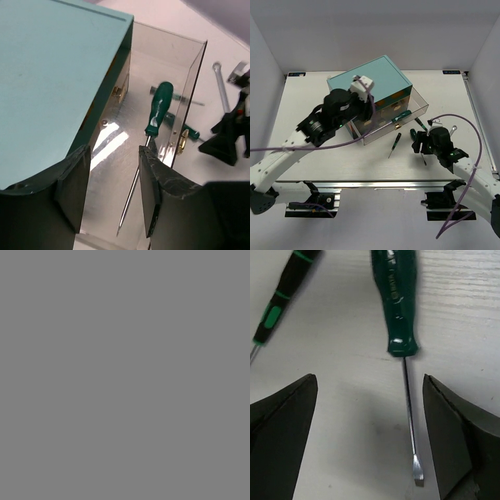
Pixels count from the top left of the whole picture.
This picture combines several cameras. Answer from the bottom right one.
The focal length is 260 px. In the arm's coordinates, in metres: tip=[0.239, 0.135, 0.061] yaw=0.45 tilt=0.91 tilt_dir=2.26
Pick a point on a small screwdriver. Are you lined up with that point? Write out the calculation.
Small screwdriver: pixel (281, 296)
Where the gripper would land, going straight down: (389, 374)
Gap right in the picture ~ -0.086 m
Gap up in the picture ~ 0.059 m
Picture right, in the arm's axes = (cos(yaw), sin(yaw)) = (cos(0.45), sin(0.45)) = (0.900, 0.435)
Picture up, in the arm's axes = (-sin(yaw), cos(yaw)) = (-0.435, 0.900)
Move = gap right * picture right + gap up * picture up = -0.086 * (0.900, 0.435) + 0.059 * (-0.435, 0.900) = (-0.103, 0.016) m
Target = tip + move = (0.239, 0.135) + (-0.103, 0.016) = (0.136, 0.151) m
Length of the move = sqrt((-0.103)**2 + 0.016**2) = 0.104 m
Lined up (within 0.02 m)? 0.104 >= 0.02, so no
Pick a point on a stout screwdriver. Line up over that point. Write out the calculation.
Stout screwdriver: pixel (395, 290)
Where the gripper would land, going straight down: (389, 374)
Gap right in the picture ~ 0.010 m
Gap up in the picture ~ 0.056 m
Picture right, in the arm's axes = (cos(yaw), sin(yaw)) = (cos(0.45), sin(0.45)) = (0.900, 0.435)
Picture up, in the arm's axes = (-sin(yaw), cos(yaw)) = (-0.435, 0.900)
Move = gap right * picture right + gap up * picture up = 0.010 * (0.900, 0.435) + 0.056 * (-0.435, 0.900) = (-0.015, 0.055) m
Target = tip + move = (0.239, 0.135) + (-0.015, 0.055) = (0.224, 0.190) m
Length of the move = sqrt((-0.015)**2 + 0.055**2) = 0.057 m
Lined up before moving (within 0.02 m)? 0.057 >= 0.02, so no
